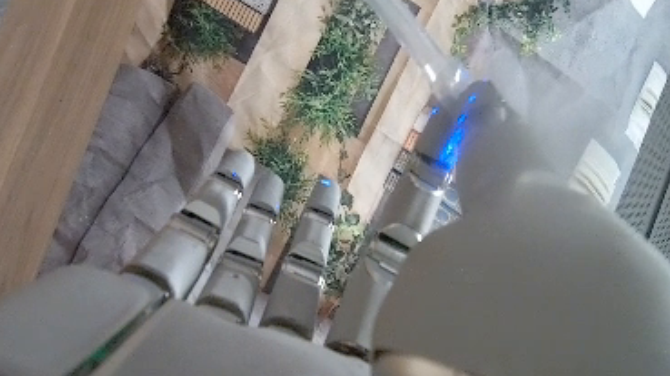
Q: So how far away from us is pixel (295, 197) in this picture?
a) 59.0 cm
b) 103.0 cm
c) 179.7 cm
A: a
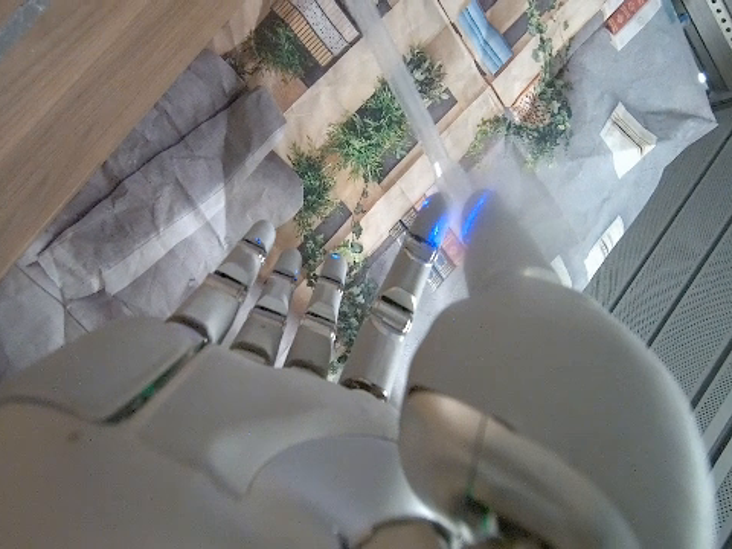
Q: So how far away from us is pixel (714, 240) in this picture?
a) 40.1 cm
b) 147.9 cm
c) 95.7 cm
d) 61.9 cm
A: b
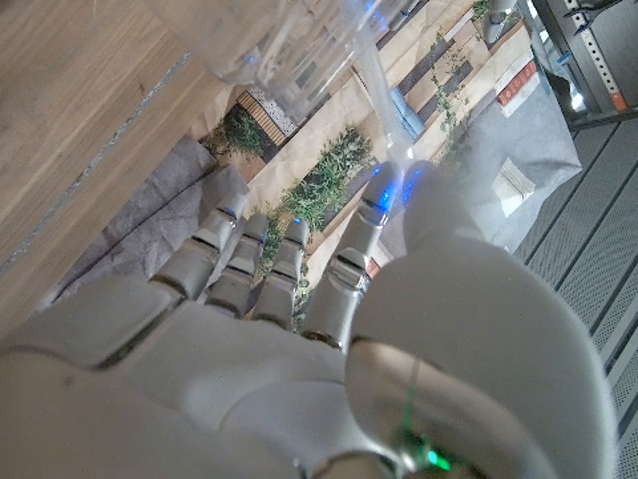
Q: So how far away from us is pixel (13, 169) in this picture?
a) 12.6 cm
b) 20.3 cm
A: b
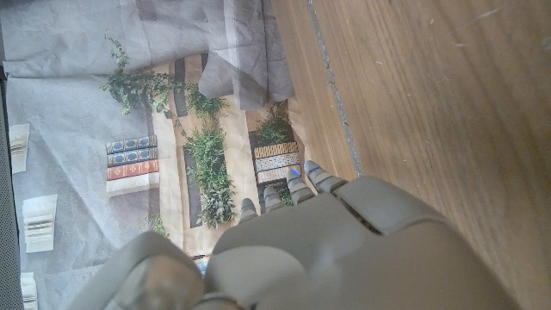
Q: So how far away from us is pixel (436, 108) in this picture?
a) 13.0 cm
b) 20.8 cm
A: a
